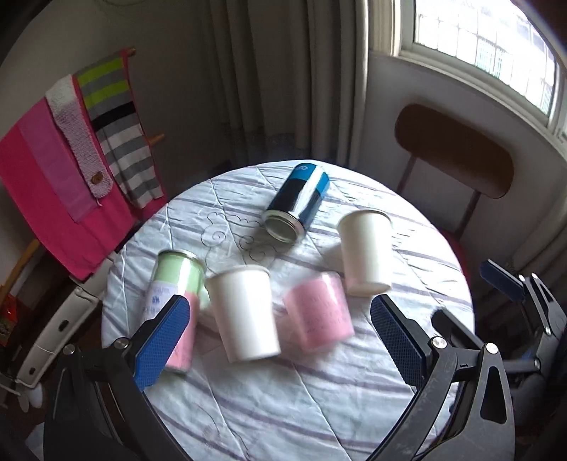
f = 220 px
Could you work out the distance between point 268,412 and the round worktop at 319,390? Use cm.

It's about 5.7 cm.

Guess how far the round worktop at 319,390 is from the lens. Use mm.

It's roughly 179 mm from the lens.

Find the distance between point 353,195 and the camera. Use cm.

Estimated at 35.2 cm.

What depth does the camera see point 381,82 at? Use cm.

Depth: 55.3 cm.

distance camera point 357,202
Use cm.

34.1 cm, roughly.

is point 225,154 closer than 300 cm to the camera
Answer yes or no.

Yes.

